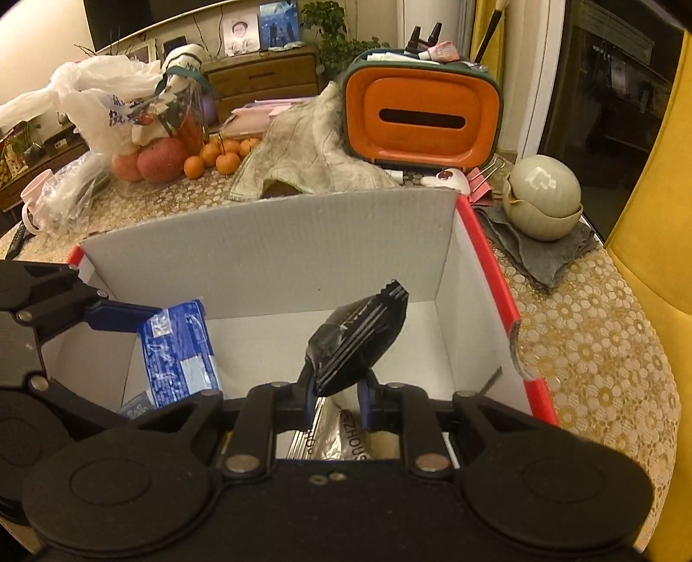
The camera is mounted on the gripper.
Point to the black packet. Answer in JSON.
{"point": [357, 342]}
Is the distance from the camera to the spot at pixel (219,180) smaller than the distance from the camera to the spot at pixel (408,342)? Answer in JSON.
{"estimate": false}
